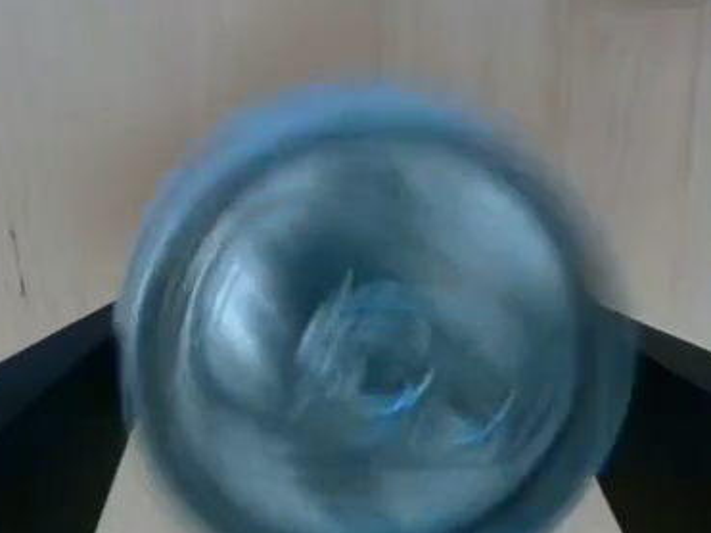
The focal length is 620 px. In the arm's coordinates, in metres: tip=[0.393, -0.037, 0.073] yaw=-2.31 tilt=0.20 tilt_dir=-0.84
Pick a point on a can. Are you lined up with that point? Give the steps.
Can: pixel (378, 349)
Going straight down, the gripper lands at: (340, 321)
Error right in the image ≈ 0.002 m
Error up in the image ≈ 0.003 m
Image right, in the arm's axes = (cos(yaw), sin(yaw)) = (cos(-2.31), sin(-2.31)) = (-0.674, -0.739)
Image up, in the arm's axes = (-sin(yaw), cos(yaw)) = (0.739, -0.674)
Move = error right * image right + error up * image up = 0.002 * (-0.674, -0.739) + 0.003 * (0.739, -0.674) = (0.001, -0.004) m
Goal = tip + move = (0.393, -0.037) + (0.001, -0.004) = (0.394, -0.041) m
Length of the move = sqrt(0.001^2 + (-0.004)^2) = 0.004 m
Lined up (within 0.02 m)? 0.004 < 0.02, so yes
